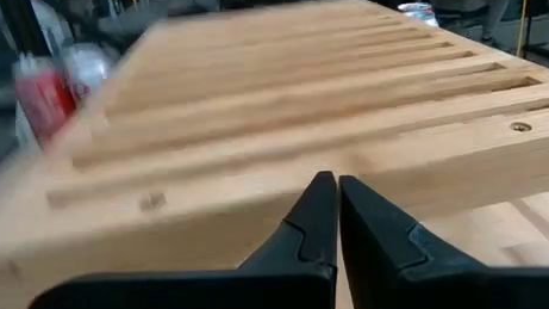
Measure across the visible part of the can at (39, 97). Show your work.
Real size ≈ 6.3 cm
Edges: (22, 106), (67, 85)
Apparent size = sqrt((67 - 22)^2 + (106 - 85)^2) = 50 px
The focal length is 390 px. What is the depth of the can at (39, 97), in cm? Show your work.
Distance from the camera = focal length * real size / apparent size = 390 * 6.3 / 50 = 49.1 cm
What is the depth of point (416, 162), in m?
0.136
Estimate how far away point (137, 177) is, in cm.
14.2
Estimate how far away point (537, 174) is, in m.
0.150
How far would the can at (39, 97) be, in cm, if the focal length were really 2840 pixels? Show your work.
Distance from the camera = focal length * real size / apparent size = 2840 * 6.3 / 50 = 357.8 cm
